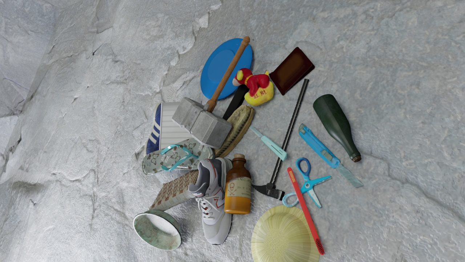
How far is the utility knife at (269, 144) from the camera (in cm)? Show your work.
Opposite edges: (251, 126), (285, 159)
Physical size parallel to the image plane ≈ 12.7 cm
Size in the image = √((285 - 251)² + (159 - 126)²) = 47 px
Focal length ≈ 330 px
Depth = focal length · physical size / size in the image = 330 · 12.7 / 47 = 89.2 cm
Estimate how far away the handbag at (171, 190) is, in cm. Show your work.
Opposite edges: (149, 209), (198, 171)
Physical size parallel to the image plane ≈ 18.6 cm
Size in the image = √((198 - 149)² + (209 - 171)²) = 62 px
Depth = focal length · physical size / size in the image = 330 · 18.6 / 62 = 99.0 cm
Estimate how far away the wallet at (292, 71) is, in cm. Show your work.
Opposite edges: (275, 85), (307, 56)
Physical size parallel to the image plane ≈ 11.9 cm
Size in the image = √((307 - 275)² + (85 - 56)²) = 43 px
Depth = focal length · physical size / size in the image = 330 · 11.9 / 43 = 91.3 cm
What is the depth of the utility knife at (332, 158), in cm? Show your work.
Opposite edges: (299, 127), (357, 187)
Physical size parallel to the image plane ≈ 19.8 cm
Size in the image = √((357 - 299)² + (187 - 127)²) = 83 px
Depth = focal length · physical size / size in the image = 330 · 19.8 / 83 = 78.7 cm
